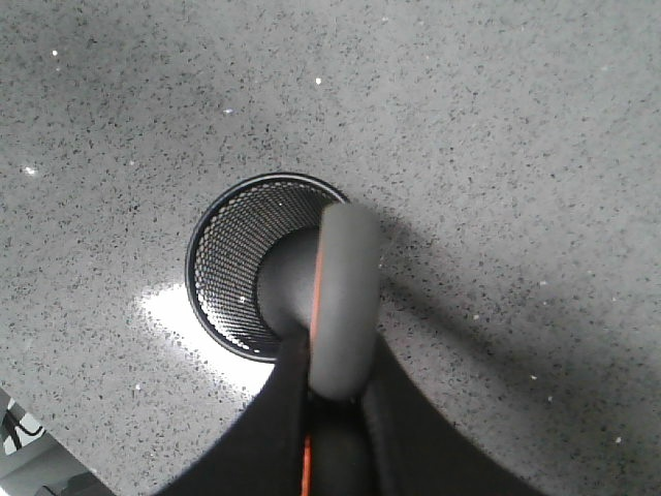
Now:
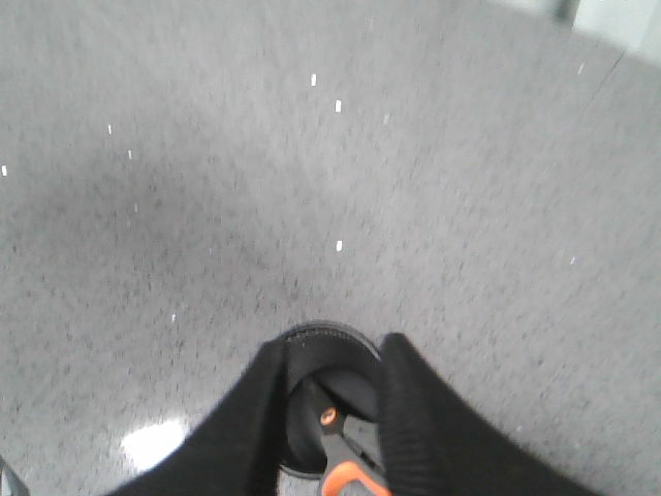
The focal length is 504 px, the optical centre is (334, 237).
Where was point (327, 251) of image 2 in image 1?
[305, 90]
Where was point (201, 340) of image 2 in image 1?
[159, 202]
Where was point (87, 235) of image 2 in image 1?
[10, 85]
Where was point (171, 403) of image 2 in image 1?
[131, 274]
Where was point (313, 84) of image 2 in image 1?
out of view
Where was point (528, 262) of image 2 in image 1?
[553, 86]
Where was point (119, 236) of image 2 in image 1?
[48, 84]
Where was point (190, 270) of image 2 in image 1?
[138, 120]
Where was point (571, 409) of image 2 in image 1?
[599, 257]
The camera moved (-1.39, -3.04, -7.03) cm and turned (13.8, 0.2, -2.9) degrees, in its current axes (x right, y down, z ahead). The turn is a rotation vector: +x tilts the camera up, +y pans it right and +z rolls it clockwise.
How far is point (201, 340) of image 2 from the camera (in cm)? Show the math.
In image 1: (159, 202)
Lens distortion: small
Corrected for the turn = (159, 202) rotated by (-13.8, -0.2, 2.9) degrees = (154, 315)
Parallax in x = 154 - 201 = -47 px
Pixels from centre = 154 - 334 = -180 px
Depth = (focal length * move right - pixels from centre * move ahead) / parallax = (504 * (-1.39) - (-180) * (-7.03)) / (-47) = (-700.56 - 1265.4) / (-47) = -1965.96 / (-47) = 41.8 cm
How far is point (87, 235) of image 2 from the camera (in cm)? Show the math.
In image 1: (10, 85)
Lens distortion: small
Corrected for the turn = (10, 85) rotated by (-13.8, -0.2, 2.9) degrees = (27, 195)
Parallax in x = 27 - 87 = -60 px
Pixels from centre = 27 - 334 = -307 px
Depth = (focal length * move right - pixels from centre * move ahead) / parallax = (504 * (-1.39) - (-307) * (-7.03)) / (-60) = (-700.56 - 2158.21) / (-60) = -2858.77 / (-60) = 47.6 cm
